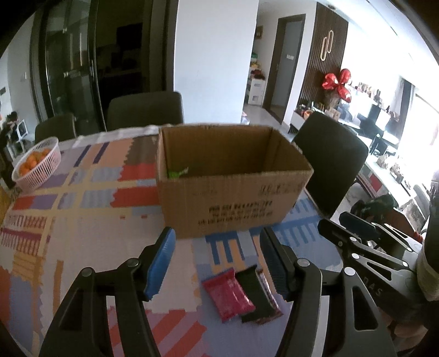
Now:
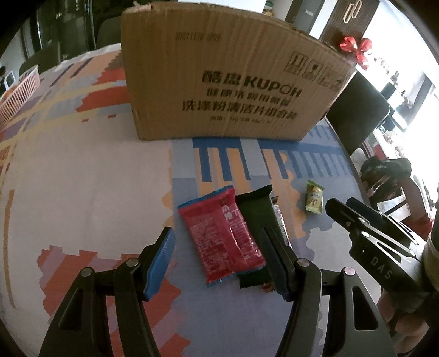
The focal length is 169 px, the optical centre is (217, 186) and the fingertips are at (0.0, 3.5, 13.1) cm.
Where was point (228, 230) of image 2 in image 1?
[232, 293]
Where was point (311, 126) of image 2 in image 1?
[286, 213]
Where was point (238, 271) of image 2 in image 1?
[240, 313]
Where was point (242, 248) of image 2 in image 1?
[240, 301]
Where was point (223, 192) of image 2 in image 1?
[227, 271]
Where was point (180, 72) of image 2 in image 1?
[196, 209]
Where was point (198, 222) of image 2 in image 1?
[214, 289]
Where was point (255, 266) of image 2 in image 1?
[249, 310]
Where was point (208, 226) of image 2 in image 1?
[220, 291]
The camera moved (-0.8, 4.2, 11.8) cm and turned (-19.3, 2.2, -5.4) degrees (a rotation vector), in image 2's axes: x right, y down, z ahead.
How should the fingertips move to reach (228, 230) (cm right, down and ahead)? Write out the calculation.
In image 1: (232, 293)
Lens distortion: significant, but it mostly cancels in the depth
With the camera's turn undone = (232, 293) rotated by (19.3, -2.2, 5.4) degrees = (218, 226)
Parallax in x = 218 - 228 = -10 px
Pixels from centre = 218 - 217 = 1 px
Depth = (focal length · move right - pixels from centre · move ahead) / parallax = (169 · (-0.8) - 1 · 11.8) / (-10) = (-135.2 - 11.8) / (-10) = -147 / (-10) = 14.7 cm
Right of the camera = (x - centre x) · depth / focal length = (228 - 217) · 14.7 / 169 = 1.0 cm
Down from the camera = (y - centre y) · depth / focal length = (230 - 186) · 14.7 / 169 = 3.8 cm
Offset = (right, down, depth) - fingertips = (1.0, 3.8, 14.7) - (0.0, 3.5, 13.1) = (1.0, 0.3, 1.6) cm
Between the fingers? maybe
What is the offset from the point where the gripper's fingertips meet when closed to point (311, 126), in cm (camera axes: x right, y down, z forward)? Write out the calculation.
In image 1: (286, 213)
Lens distortion: too large to triangulate
Depth by eye ≈ 19.8 cm
Right of the camera ≈ 13.1 cm
Down from the camera ≈ -8.3 cm
Offset = (right, down, depth) - fingertips = (13.1, -8.3, 19.8) - (0.0, 3.5, 13.1) = (13.1, -11.8, 6.7) cm
Between the fingers? no
